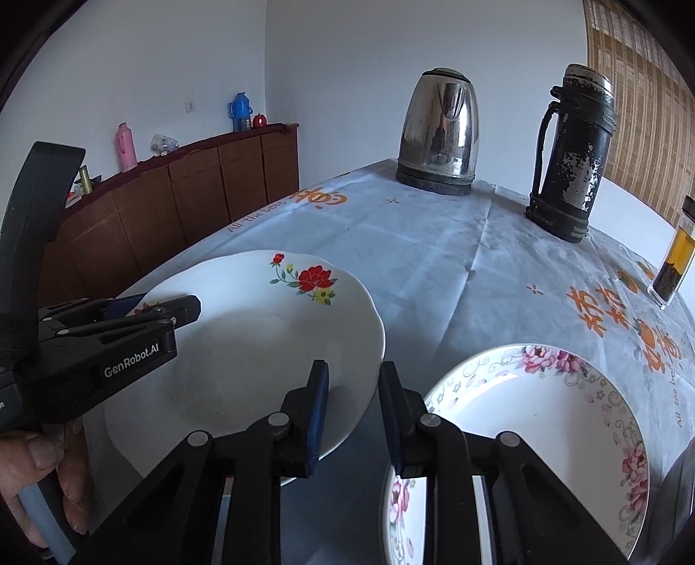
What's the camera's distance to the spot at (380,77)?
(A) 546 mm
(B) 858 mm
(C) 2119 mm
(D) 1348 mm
D
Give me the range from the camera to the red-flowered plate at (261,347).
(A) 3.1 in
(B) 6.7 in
B
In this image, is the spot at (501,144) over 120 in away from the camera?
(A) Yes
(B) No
B
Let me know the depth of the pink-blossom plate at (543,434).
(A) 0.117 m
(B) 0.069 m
A
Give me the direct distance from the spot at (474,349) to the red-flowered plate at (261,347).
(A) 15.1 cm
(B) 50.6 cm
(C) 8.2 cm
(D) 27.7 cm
A
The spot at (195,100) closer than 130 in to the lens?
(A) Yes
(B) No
A
